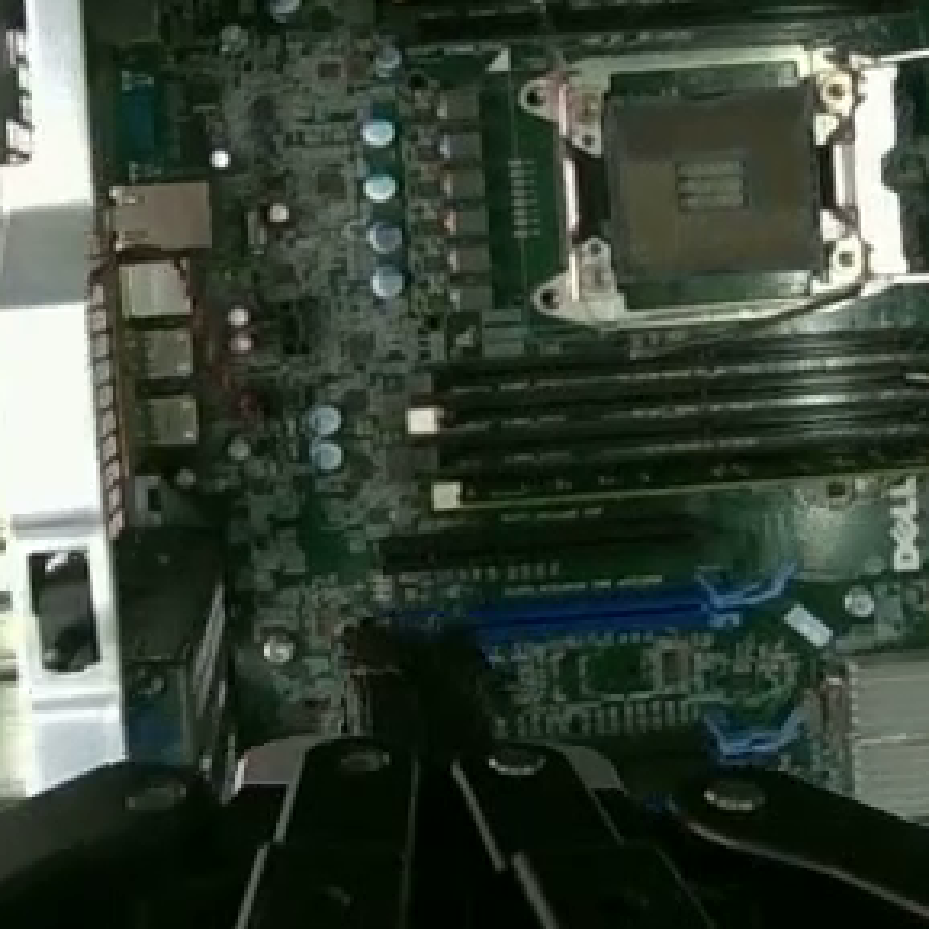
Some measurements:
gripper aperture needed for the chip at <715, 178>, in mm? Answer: About 58 millimetres
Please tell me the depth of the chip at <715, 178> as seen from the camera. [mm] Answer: About 352 millimetres
